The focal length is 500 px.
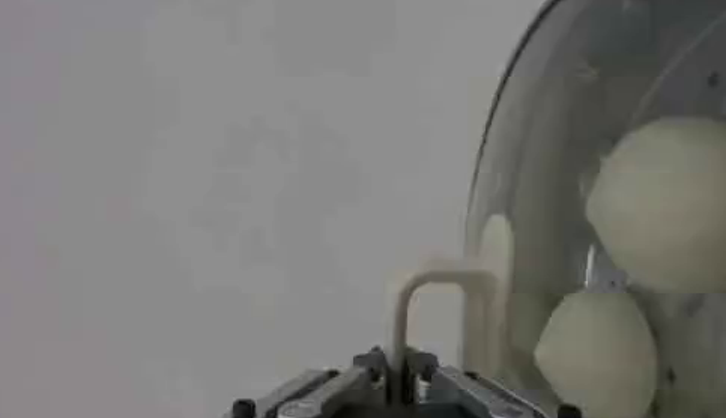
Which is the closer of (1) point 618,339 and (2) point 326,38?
(1) point 618,339

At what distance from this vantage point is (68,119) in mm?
478

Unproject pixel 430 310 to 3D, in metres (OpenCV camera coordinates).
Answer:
(0.069, 0.103, 0.500)

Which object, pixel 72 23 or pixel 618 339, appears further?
pixel 72 23

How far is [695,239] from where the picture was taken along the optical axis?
6.68 inches

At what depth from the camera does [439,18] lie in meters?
0.50

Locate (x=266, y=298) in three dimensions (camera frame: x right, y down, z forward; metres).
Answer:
(-0.095, 0.089, 0.490)

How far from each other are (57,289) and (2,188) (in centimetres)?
10.8

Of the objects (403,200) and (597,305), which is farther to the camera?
(403,200)

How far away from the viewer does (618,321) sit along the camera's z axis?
0.800 ft

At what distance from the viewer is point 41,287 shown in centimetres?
47.4

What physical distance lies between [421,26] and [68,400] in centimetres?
50.6

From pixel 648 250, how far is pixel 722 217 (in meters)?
0.03

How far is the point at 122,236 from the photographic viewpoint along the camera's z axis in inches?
18.91

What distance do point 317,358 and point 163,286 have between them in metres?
0.17

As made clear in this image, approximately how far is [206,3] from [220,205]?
0.643ft

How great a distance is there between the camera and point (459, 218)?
1.639ft

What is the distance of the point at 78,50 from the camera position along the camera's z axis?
0.48m

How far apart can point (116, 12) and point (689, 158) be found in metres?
0.50

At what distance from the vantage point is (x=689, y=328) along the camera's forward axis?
0.22m

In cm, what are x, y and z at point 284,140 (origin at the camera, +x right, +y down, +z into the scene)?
(-7.7, -6.7, 49.3)
